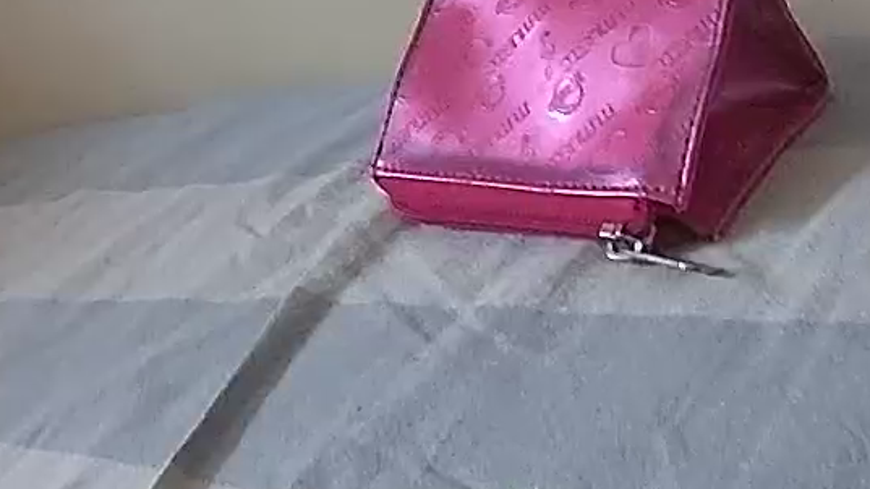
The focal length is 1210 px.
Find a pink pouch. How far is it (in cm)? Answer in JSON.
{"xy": [593, 102], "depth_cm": 26.7}
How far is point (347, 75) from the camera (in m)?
0.411
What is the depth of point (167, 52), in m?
0.444
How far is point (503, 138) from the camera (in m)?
0.282
